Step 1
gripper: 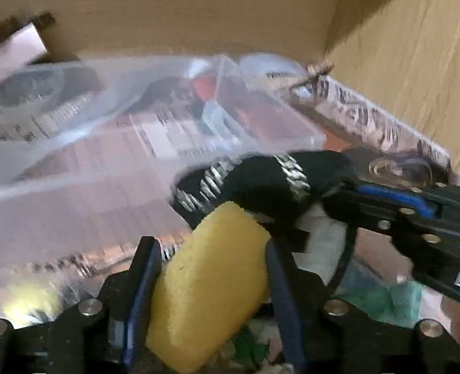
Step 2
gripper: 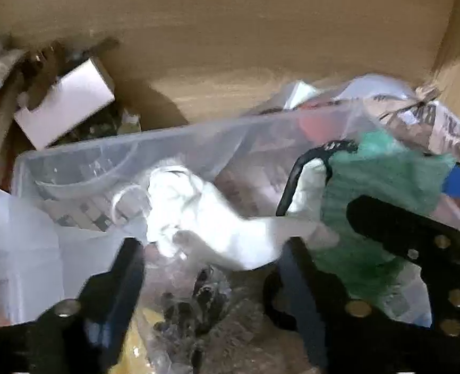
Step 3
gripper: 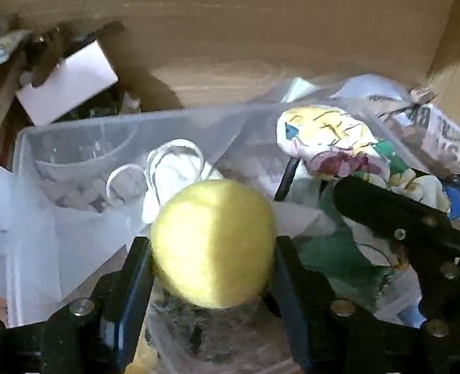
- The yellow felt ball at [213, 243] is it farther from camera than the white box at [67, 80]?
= No.
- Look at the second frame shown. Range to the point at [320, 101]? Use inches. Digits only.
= 14.6
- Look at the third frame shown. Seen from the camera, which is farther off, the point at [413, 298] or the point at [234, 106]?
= point at [234, 106]
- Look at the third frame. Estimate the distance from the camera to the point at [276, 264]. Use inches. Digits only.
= 4.2
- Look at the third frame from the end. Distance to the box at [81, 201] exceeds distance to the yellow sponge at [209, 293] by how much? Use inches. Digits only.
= 2.8
